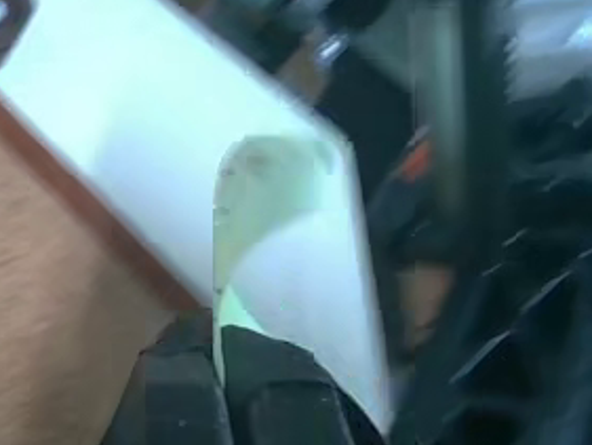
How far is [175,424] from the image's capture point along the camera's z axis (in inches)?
2.61

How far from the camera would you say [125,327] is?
0.24 meters

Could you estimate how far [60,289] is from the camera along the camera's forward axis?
232 millimetres

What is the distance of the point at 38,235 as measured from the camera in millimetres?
244

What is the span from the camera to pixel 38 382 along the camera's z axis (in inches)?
7.83

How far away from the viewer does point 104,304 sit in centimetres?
24.3

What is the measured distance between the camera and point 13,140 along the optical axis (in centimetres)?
27.1

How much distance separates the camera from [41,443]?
0.608ft

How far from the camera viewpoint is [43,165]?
0.902 feet
